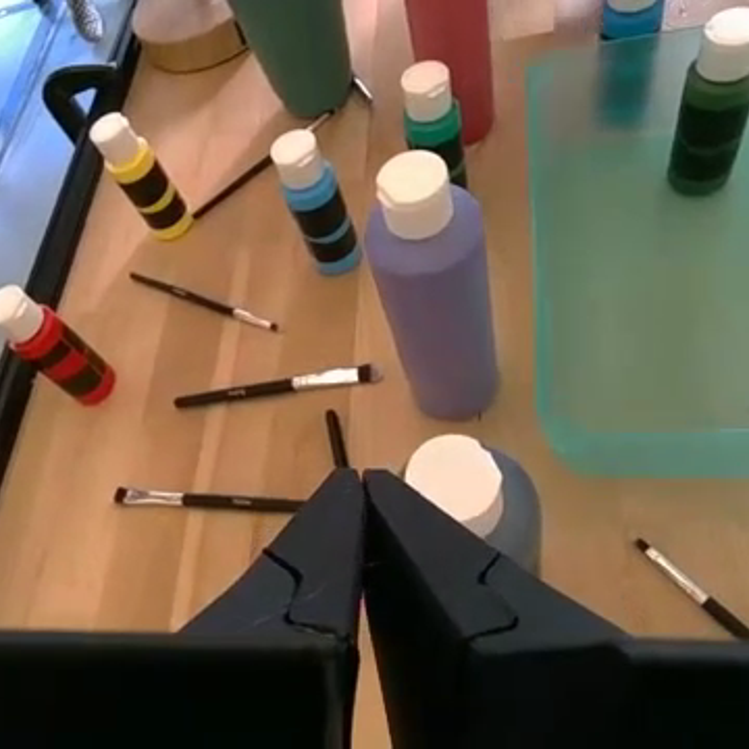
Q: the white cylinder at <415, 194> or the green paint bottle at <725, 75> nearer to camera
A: the white cylinder
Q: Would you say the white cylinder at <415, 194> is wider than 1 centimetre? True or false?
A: true
